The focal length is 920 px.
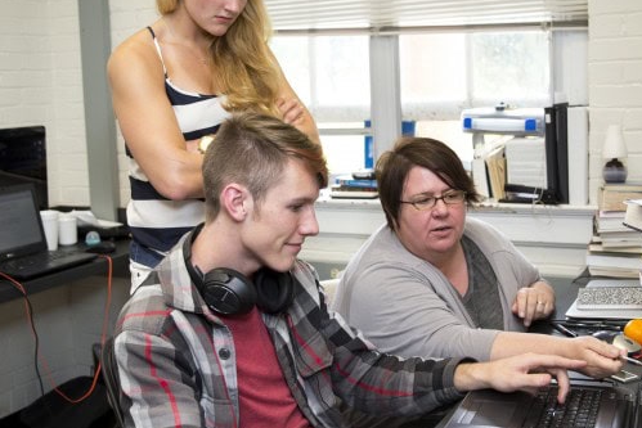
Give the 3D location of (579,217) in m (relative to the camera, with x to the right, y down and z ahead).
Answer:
(0.97, 0.01, 3.41)

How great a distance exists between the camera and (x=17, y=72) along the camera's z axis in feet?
12.9

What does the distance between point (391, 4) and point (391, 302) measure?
212 centimetres

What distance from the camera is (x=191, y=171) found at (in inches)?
83.7

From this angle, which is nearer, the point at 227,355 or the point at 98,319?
the point at 227,355

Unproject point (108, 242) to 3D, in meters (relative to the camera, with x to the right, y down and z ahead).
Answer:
(-0.83, 0.11, 3.61)

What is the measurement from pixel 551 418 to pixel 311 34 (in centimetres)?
282

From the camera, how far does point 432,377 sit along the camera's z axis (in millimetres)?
1688

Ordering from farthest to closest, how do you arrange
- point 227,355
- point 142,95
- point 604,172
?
point 604,172
point 142,95
point 227,355

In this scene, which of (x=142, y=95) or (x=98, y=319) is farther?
(x=98, y=319)

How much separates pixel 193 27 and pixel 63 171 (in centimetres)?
207

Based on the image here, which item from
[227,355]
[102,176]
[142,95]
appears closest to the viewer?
[227,355]

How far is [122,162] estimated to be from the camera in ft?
13.4

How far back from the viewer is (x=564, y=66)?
11.9 feet

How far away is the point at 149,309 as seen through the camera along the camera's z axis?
1.49m

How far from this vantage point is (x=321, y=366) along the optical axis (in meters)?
1.69

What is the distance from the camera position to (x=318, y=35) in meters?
4.05

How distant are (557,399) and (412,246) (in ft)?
2.25

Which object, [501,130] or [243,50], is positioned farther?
[501,130]

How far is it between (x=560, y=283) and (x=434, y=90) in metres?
1.06

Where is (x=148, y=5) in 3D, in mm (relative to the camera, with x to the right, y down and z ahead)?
(-735, -889, 3952)

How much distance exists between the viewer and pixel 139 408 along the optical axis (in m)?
1.40

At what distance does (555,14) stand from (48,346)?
2.58 m
